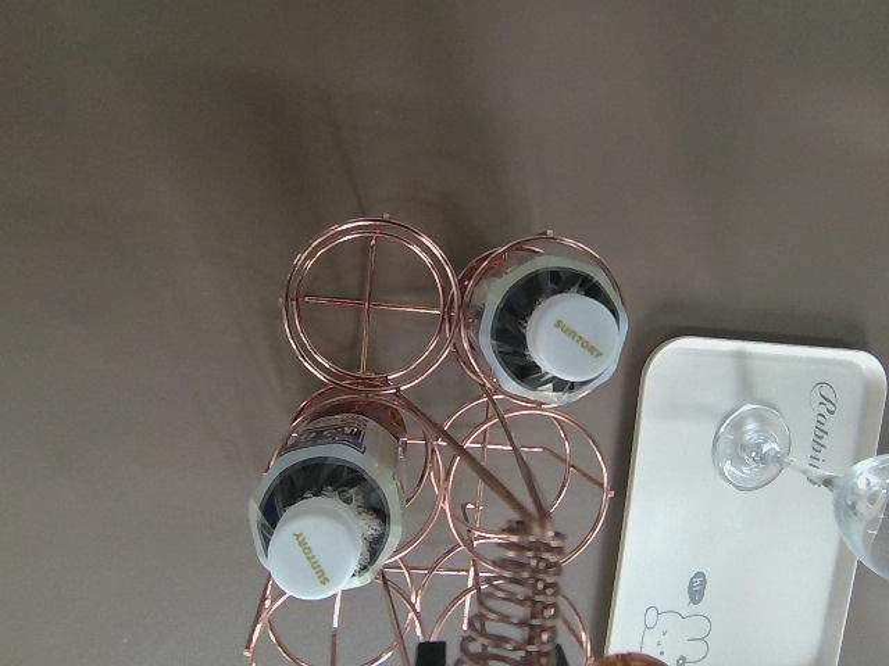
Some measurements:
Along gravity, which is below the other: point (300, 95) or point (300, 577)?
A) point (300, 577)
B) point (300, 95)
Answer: B)
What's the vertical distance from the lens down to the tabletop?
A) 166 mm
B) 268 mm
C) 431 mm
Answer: C)
